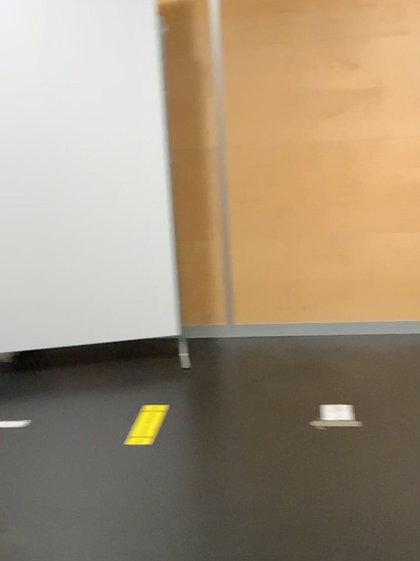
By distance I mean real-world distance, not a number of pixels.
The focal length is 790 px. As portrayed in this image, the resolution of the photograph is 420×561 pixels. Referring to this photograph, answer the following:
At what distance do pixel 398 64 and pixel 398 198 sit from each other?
0.67m

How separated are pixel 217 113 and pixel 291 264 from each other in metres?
0.91

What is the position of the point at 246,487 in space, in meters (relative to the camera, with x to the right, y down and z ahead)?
(0.13, 0.75, 2.83)

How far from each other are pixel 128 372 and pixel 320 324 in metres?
1.14

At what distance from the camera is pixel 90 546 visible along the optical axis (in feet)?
8.21

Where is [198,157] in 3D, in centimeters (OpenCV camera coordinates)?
(-6, -66, 427)

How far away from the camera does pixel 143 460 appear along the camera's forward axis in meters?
3.08

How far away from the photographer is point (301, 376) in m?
3.82

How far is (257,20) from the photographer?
13.3 feet

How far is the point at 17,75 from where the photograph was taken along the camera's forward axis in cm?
372

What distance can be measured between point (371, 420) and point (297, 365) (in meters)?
0.74

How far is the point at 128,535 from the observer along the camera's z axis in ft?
8.39

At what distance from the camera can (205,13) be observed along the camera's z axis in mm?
4070

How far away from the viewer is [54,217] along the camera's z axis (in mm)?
3912

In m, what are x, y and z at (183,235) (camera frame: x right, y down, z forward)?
(-0.15, -0.25, 4.36)

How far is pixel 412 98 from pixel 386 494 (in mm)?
2172

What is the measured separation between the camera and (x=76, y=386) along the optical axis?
3846 mm
